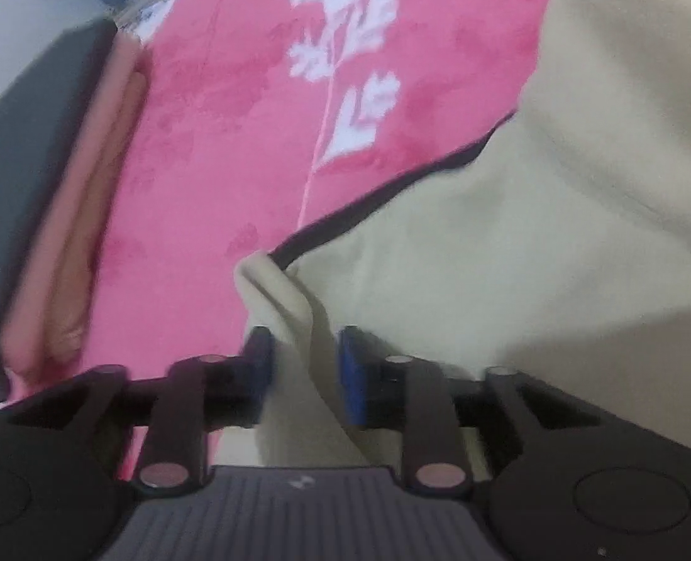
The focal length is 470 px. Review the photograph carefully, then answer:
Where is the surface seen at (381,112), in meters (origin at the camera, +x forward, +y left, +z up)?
(0.179, -0.015, 0.067)

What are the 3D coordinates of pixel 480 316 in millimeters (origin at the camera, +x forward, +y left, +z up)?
(125, -37, -10)

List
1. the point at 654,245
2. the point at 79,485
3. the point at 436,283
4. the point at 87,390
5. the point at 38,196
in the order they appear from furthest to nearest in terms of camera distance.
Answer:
1. the point at 38,196
2. the point at 436,283
3. the point at 654,245
4. the point at 87,390
5. the point at 79,485

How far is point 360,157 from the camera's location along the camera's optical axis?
0.18 metres

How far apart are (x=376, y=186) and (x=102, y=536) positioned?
14.0 centimetres

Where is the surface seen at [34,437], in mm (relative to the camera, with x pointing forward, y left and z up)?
(59, 48, -26)

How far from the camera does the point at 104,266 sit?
0.29 meters

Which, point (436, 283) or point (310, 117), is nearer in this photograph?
point (436, 283)

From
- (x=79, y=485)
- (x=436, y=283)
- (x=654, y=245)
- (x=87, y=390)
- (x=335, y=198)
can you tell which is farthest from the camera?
(x=335, y=198)

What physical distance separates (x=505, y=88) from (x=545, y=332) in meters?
0.09

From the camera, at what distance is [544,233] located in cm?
11.9

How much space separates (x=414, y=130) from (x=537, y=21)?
0.210ft

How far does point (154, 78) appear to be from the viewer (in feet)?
1.10

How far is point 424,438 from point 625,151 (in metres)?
0.09

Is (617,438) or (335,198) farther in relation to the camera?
(335,198)

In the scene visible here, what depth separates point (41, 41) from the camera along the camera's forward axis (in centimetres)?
94.8

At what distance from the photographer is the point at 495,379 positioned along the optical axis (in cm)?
9.2

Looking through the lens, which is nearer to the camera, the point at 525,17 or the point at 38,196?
the point at 525,17

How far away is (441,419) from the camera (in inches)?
3.07

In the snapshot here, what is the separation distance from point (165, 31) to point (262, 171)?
0.26 metres

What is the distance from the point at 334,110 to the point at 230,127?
7.6cm

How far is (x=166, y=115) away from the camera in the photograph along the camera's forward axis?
0.984 feet

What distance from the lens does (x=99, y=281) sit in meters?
0.29
